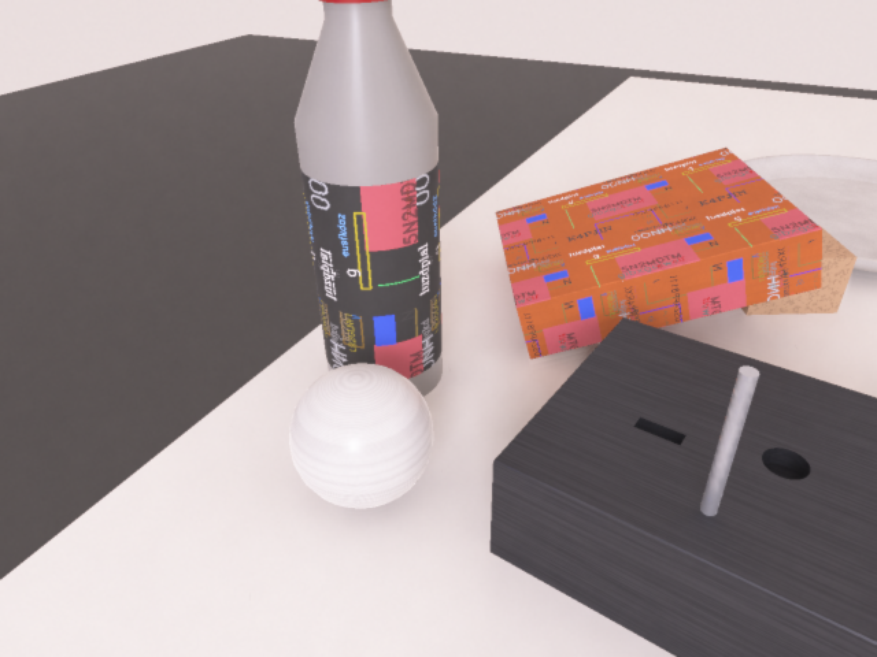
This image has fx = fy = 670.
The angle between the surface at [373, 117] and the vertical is 24 degrees.
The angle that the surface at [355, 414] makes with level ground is 34 degrees.
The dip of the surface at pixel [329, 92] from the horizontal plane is 66 degrees.
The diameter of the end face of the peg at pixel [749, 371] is 0.005 metres.
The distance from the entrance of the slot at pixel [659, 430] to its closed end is 0.005 metres.
